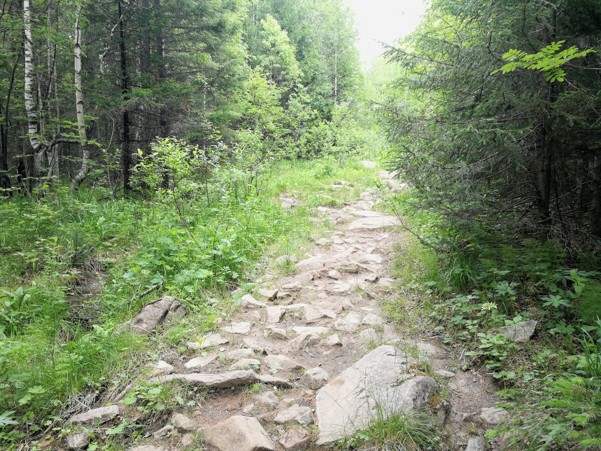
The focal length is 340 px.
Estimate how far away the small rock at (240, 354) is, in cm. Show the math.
Edges: (225, 355), (254, 352)
Real size ≈ 28.9 cm
Size in pixels = √((254 - 225)² + (355 - 352)²) = 29 px
Depth = focal length × real size / size in pixels = 340 × 28.9 / 29 = 338.8 cm
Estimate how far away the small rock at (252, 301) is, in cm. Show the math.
Edges: (239, 303), (265, 303)
Real size ≈ 34.2 cm
Size in pixels = 265 - 239 = 26 px
Depth = focal length × real size / size in pixels = 340 × 34.2 / 26 = 447.2 cm
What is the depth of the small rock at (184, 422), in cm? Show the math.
Edges: (171, 415), (196, 429)
Real size ≈ 20.7 cm
Size in pixels = √((196 - 171)² + (429 - 415)²) = 29 px
Depth = focal length × real size / size in pixels = 340 × 20.7 / 29 = 242.7 cm
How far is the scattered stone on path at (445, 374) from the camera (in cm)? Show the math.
Edges: (434, 371), (454, 376)
Real size ≈ 17.6 cm
Size in pixels = √((454 - 434)² + (376 - 371)²) = 21 px
Depth = focal length × real size / size in pixels = 340 × 17.6 / 21 = 285.0 cm
